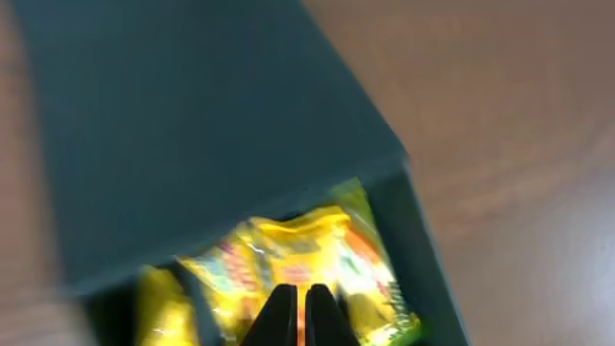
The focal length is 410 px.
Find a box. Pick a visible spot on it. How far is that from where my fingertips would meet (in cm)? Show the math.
Where the fingertips would meet: pixel (295, 304), depth: about 9.5 cm
Box: pixel (211, 120), depth: about 25.9 cm
Ahead = object depth - fingertip depth = 25.9 - 9.5 = 16.4 cm
Right of the fingertips: about -5.5 cm
Down from the fingertips: about -5.9 cm
Total distance = sqrt(ahead^2 + right^2 + down^2) = sqrt(16.4^2 + (-5.5)^2 + (-5.9)^2) = 18.3 cm
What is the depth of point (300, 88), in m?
0.278
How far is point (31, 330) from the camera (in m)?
0.265
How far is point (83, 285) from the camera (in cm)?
20.3
